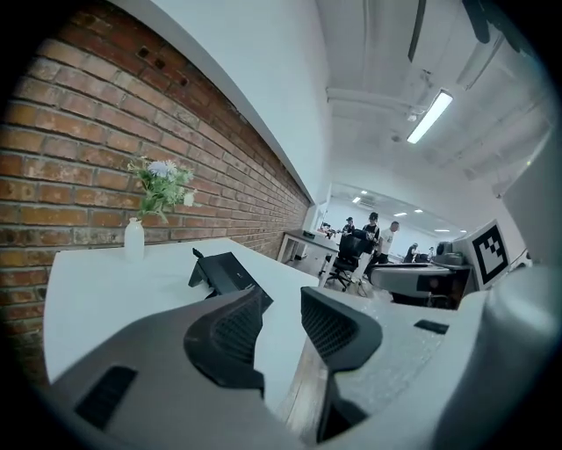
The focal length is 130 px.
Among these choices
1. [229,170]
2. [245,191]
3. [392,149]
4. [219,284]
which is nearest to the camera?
[219,284]

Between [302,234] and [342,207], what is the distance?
11.245 ft

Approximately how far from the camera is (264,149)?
0.90m

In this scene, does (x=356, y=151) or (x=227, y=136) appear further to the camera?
(x=356, y=151)

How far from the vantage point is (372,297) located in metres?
2.23

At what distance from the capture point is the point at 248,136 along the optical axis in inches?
27.67

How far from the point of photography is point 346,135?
8.181ft

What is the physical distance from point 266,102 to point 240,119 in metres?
0.17

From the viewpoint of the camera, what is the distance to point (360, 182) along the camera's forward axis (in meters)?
2.72

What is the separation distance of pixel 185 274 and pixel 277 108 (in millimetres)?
918

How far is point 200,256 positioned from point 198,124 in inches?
20.71

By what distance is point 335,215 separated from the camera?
502.1cm

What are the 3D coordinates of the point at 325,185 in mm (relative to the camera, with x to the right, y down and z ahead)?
(1024, -932, 3016)

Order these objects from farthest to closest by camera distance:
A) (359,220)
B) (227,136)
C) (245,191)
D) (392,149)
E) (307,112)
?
(359,220) → (392,149) → (307,112) → (245,191) → (227,136)

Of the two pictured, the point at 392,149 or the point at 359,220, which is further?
the point at 359,220

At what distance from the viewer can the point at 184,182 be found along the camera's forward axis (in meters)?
0.34

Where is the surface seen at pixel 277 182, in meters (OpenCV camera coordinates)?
(-0.050, -0.403, 1.249)

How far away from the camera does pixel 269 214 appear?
4.298 ft

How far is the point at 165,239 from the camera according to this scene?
450 mm

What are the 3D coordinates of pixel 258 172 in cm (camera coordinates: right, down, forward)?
(-17.3, -37.7, 93.1)

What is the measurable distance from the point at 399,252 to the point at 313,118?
5460 millimetres

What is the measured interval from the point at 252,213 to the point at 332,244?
1.55m

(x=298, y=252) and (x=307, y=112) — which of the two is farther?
(x=298, y=252)
